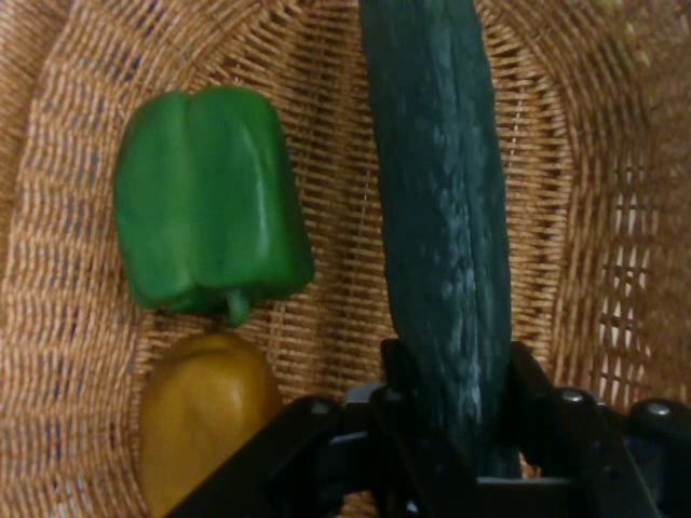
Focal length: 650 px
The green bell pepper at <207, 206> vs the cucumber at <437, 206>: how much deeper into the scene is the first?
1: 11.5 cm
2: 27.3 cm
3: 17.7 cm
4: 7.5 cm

4: 7.5 cm

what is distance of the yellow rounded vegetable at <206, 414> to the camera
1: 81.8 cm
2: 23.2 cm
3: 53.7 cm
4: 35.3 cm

2: 23.2 cm

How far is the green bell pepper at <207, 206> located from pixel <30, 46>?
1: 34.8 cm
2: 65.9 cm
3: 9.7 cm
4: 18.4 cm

3: 9.7 cm

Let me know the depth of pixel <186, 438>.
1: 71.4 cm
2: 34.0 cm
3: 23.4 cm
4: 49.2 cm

3: 23.4 cm

